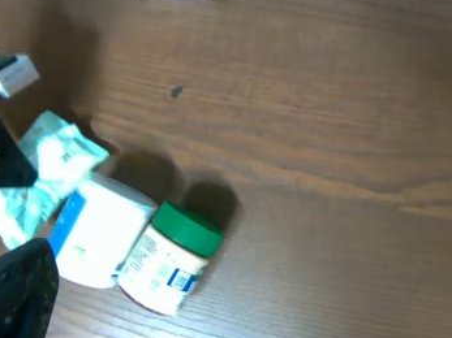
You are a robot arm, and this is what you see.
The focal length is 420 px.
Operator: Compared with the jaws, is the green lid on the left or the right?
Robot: left
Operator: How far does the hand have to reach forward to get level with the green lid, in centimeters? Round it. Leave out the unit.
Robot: 23
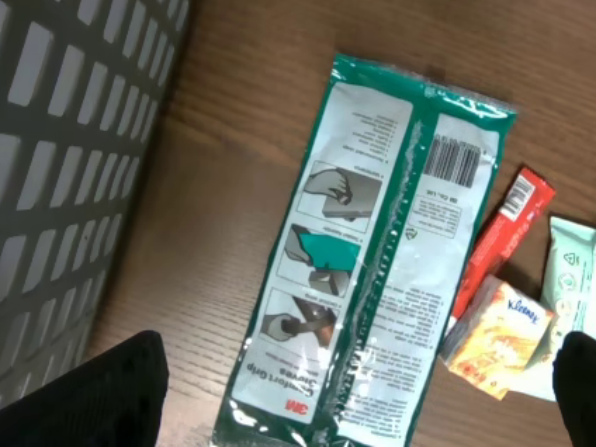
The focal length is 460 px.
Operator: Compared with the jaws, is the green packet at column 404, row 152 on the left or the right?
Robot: right
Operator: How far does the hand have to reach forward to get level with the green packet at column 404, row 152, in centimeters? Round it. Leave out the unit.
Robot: 23
